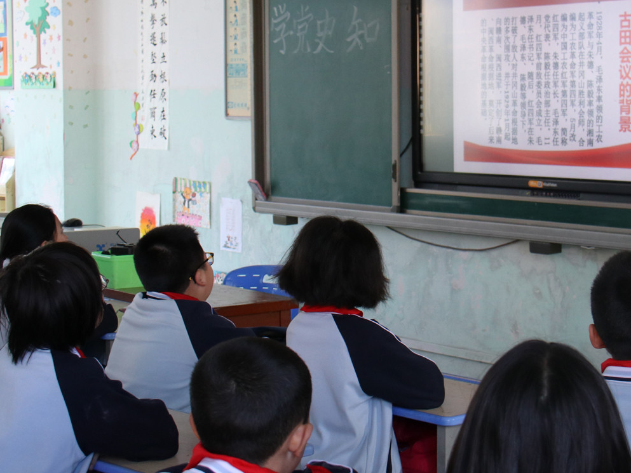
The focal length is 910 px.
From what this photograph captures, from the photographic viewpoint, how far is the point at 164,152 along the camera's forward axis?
5362 millimetres

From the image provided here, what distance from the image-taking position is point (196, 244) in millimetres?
2320

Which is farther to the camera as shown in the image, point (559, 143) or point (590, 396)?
point (559, 143)

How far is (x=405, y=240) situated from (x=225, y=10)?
1.66 meters

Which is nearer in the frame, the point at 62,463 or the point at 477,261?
the point at 62,463

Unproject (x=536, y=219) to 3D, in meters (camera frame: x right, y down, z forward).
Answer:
(0.86, -0.06, 3.46)

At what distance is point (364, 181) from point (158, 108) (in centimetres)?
179

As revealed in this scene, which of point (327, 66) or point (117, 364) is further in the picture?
point (327, 66)

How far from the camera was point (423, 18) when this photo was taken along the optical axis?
3.75 metres

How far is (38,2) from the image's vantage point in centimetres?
583

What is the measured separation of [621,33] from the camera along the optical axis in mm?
3108

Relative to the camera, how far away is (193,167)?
17.0 feet

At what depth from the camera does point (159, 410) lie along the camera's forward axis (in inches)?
70.7

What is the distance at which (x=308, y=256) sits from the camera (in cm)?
206

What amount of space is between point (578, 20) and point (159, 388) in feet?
6.64

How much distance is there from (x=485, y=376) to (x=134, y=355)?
55.1 inches

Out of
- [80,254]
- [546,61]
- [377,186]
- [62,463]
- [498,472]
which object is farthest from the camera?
[377,186]

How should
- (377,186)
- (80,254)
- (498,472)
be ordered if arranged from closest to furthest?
(498,472), (80,254), (377,186)

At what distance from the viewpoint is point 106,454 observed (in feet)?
5.97

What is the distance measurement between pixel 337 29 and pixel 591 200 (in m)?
1.46

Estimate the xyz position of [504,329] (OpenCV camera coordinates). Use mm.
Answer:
(778, 384, 3706)

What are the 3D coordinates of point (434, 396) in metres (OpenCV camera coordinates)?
(0.26, 0.35, 1.97)

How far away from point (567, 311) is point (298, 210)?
1429 millimetres
